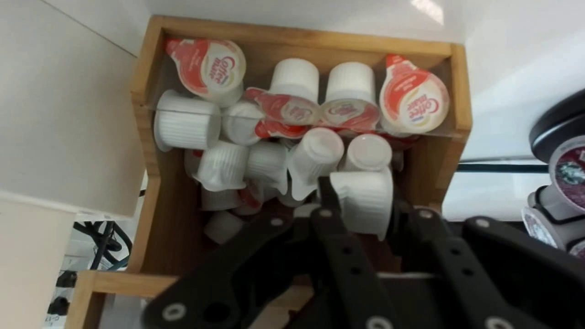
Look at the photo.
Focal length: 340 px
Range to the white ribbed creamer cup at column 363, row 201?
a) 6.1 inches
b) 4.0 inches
a) 6.1 inches
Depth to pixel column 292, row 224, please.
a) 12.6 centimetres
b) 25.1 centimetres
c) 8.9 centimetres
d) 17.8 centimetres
a) 12.6 centimetres
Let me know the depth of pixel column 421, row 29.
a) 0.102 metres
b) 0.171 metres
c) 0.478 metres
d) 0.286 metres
b) 0.171 metres
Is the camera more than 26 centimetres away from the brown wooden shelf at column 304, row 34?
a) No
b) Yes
a) No
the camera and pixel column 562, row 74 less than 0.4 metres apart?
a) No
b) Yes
b) Yes
